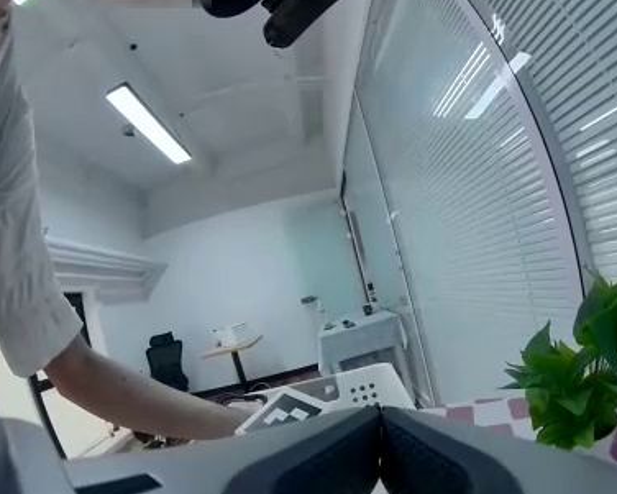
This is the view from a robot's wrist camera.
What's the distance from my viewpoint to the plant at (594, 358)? 0.14 m
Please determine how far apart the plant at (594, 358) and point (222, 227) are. 3.99 m
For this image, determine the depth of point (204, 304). 3.60 m
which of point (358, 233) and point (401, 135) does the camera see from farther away point (358, 233)
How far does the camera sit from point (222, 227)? 3.78 m
